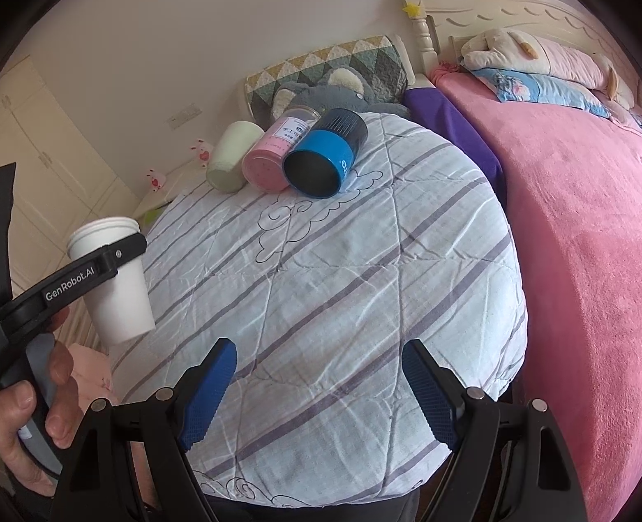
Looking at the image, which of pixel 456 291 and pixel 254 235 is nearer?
pixel 456 291

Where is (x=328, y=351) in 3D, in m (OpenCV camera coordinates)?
(0.005, 0.060, 0.163)

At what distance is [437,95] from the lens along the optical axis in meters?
0.654

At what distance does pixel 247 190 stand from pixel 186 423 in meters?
0.327

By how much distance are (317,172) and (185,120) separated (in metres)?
1.435

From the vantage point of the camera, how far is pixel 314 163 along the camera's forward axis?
24.0cm

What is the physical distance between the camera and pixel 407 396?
12.9 centimetres

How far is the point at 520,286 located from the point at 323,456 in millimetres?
193

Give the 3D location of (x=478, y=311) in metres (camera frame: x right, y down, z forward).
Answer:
(0.106, 0.032, 0.144)

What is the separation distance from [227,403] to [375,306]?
13.4 centimetres

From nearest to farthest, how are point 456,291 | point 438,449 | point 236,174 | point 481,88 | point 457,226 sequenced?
point 438,449 < point 456,291 < point 457,226 < point 236,174 < point 481,88

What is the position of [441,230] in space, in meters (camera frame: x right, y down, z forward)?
(0.097, -0.026, 0.188)

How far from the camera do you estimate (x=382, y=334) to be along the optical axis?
0.158m

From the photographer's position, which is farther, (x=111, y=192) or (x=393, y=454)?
(x=111, y=192)

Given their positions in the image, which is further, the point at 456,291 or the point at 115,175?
the point at 115,175

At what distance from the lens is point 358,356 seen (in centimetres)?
15.4

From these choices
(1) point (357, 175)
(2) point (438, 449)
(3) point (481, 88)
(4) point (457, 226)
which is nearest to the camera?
(2) point (438, 449)

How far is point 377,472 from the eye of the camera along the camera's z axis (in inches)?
4.26

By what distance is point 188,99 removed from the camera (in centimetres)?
106.6

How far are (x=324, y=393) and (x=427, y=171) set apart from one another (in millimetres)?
227

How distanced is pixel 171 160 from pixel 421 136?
5.595 feet

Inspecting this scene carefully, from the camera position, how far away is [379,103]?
2.441ft

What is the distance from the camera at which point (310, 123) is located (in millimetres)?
310
